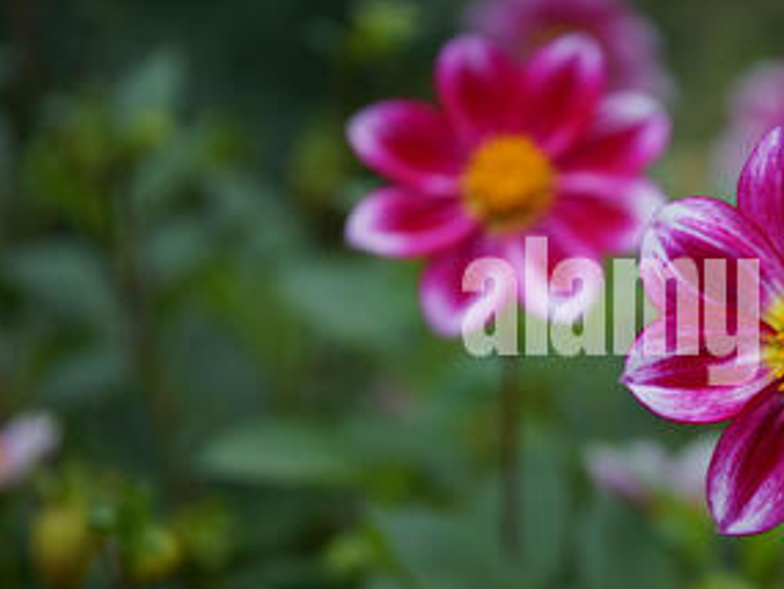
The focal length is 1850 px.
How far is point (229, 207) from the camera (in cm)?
56.4
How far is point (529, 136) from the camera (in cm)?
41.2
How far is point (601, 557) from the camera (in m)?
0.420
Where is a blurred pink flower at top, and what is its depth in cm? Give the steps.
Pixel: (507, 174)
Opposite edges: (347, 240), (661, 111)
Apparent span = sqrt((661 - 347)^2 + (240 - 111)^2) = 339 px
Actual span: about 7.4 cm
Depth = focal length * actual span / apparent span = 1850 * 7.4 / 339 = 40.4 cm
